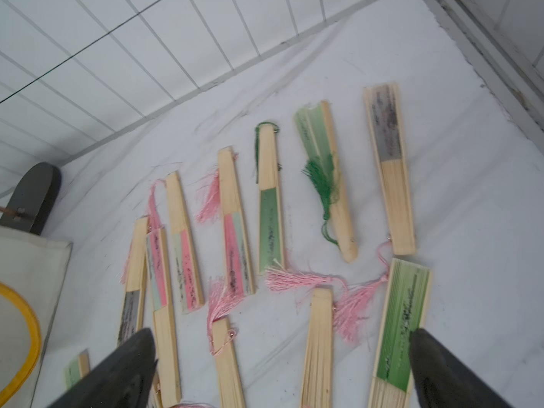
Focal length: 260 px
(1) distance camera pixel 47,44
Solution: It's about 395 mm away.
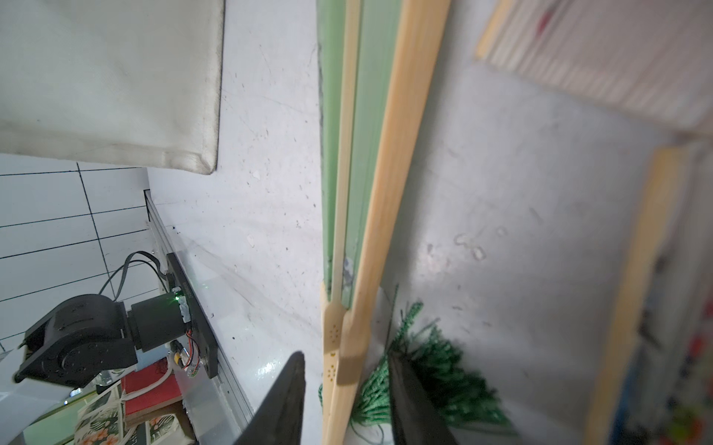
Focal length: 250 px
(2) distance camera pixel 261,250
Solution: It's about 162 mm away.
